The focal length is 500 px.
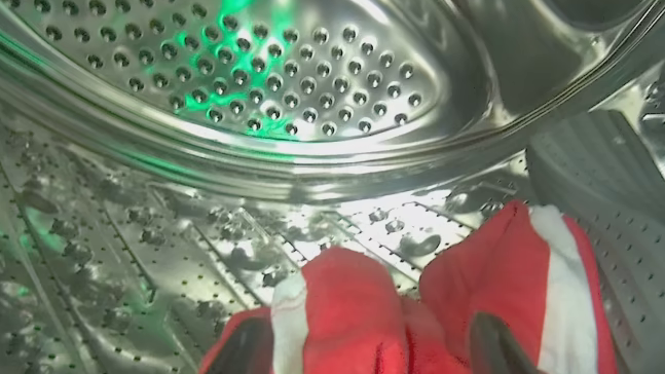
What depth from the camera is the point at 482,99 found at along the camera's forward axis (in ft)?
1.02

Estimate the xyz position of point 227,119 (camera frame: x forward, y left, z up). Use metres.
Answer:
(0.328, 0.064, 0.040)

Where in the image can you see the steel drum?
[226, 75]

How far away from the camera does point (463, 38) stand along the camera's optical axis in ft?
0.98

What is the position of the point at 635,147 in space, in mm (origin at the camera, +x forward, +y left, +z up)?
(236, -144, 19)

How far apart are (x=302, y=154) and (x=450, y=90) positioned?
9.9 centimetres

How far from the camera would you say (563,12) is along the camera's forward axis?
27.8 cm

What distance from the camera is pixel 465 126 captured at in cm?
31.8

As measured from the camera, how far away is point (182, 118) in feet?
1.07

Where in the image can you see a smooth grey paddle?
(637, 249)

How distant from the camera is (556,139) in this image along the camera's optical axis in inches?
10.10

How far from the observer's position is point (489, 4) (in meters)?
0.29

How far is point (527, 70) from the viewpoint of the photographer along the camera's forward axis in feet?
0.97
